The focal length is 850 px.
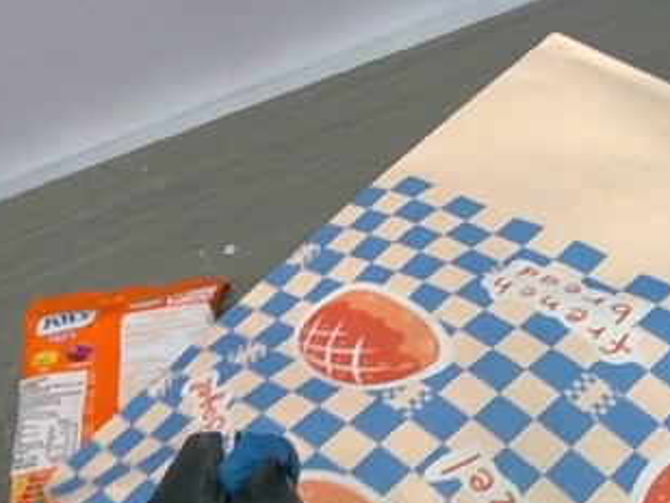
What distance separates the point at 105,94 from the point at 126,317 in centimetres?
17.3

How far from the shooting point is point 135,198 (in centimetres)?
57.4

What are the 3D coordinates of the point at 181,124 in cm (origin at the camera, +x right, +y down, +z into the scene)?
(-10.9, -8.8, 60.3)

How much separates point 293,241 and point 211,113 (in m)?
0.13

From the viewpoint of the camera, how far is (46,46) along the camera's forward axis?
54.2 centimetres

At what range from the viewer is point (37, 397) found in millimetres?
488

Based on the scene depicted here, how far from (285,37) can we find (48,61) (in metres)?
0.16

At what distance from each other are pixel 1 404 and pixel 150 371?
0.11 m

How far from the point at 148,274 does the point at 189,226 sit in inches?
1.64

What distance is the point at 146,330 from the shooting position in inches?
19.36

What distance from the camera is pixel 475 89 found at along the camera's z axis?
56.5 centimetres

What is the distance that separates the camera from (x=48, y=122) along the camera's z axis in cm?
59.0

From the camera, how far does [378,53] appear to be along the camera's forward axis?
599mm

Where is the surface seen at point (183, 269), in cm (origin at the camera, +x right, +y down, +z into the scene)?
(-9.7, 1.2, 53.7)

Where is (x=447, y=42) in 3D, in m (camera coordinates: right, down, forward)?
(0.072, -0.135, 0.590)

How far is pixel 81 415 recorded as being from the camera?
474mm

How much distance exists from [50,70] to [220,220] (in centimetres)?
15.0

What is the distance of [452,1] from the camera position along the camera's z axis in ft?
1.99
